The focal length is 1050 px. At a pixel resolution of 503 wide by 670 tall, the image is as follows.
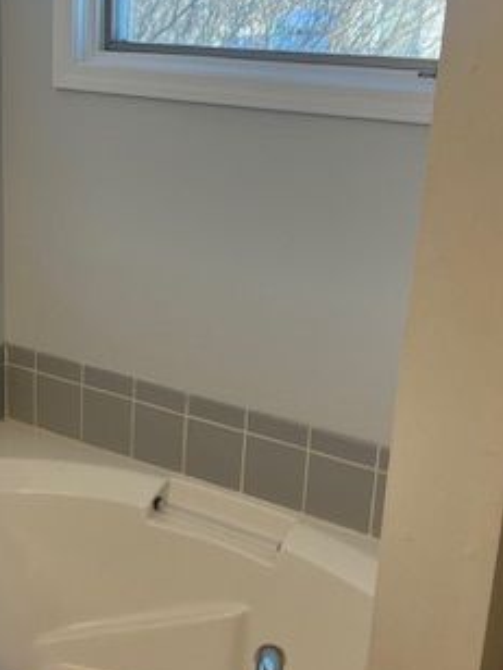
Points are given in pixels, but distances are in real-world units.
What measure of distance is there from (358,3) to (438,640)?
1536 millimetres

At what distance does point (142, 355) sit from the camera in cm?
254

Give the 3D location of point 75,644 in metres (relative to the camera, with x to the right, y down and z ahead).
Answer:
(-0.42, 0.74, 2.45)

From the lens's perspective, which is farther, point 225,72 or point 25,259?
point 25,259

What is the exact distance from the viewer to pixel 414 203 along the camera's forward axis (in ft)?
6.89

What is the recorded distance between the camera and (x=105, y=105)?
2449 mm

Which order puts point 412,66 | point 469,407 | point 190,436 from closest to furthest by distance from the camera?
point 469,407 < point 412,66 < point 190,436

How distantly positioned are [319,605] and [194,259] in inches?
32.2

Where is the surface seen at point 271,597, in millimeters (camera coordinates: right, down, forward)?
(43, 578, 2289)

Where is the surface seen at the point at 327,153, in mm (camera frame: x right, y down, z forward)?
(153, -368, 2167)

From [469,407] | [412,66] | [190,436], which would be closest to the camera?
[469,407]

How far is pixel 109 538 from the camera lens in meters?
2.47

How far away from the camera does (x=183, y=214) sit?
2.39 metres

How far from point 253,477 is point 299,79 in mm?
891

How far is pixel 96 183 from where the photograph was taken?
2510 millimetres

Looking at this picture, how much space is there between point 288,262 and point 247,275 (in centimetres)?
11

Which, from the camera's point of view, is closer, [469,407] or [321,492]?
[469,407]

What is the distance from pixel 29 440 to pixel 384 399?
3.20 feet

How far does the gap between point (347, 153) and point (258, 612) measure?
3.31 ft

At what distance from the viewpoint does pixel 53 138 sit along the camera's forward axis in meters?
2.55

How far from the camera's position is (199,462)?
2.50 meters

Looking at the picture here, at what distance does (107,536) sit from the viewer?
248 cm
